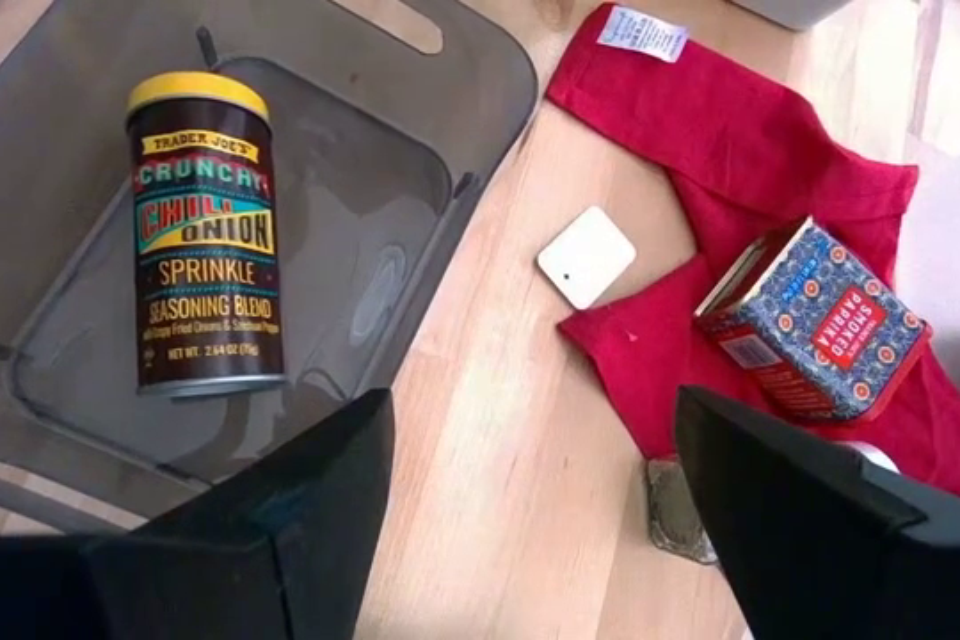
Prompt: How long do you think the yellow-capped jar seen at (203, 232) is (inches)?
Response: 4.4 in

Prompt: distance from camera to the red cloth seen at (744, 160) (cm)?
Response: 31.2 cm

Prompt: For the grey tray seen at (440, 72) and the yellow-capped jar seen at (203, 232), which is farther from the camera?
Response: the grey tray

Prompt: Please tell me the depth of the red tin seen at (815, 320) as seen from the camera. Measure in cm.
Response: 26.1 cm

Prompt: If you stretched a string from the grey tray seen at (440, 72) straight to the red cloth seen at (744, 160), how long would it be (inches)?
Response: 6.7 in

